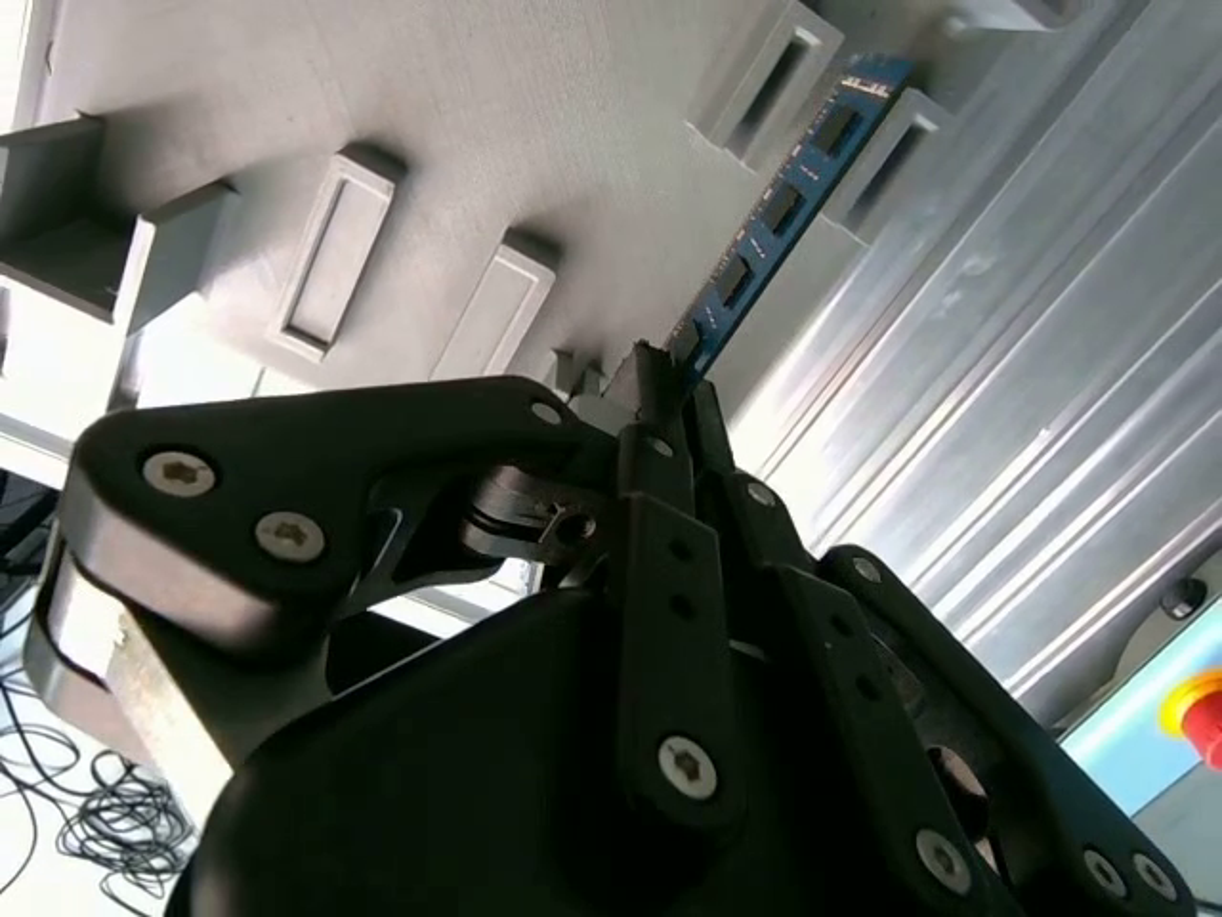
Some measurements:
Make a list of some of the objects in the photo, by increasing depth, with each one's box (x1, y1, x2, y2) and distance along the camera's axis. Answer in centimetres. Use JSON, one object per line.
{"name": "gray rectangular block", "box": [691, 0, 844, 168], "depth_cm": 17.5}
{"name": "gray rectangular block", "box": [823, 88, 951, 245], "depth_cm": 18.9}
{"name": "gray open box", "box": [0, 117, 233, 336], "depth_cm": 19.4}
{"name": "gray rectangular block", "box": [271, 147, 405, 359], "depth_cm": 19.8}
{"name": "gray rectangular block", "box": [432, 235, 556, 380], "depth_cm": 21.1}

